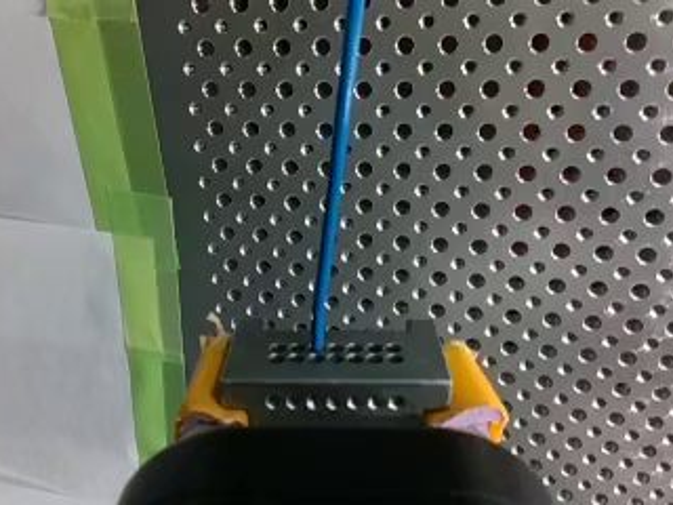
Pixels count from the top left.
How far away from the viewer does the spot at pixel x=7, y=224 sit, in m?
0.397 metres
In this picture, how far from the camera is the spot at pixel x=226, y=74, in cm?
32.6 centimetres
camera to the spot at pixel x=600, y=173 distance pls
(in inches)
12.0 inches
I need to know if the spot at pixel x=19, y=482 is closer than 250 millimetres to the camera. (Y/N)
N
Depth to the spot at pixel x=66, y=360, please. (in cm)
43.7 centimetres
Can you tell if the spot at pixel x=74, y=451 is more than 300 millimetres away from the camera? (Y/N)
Y
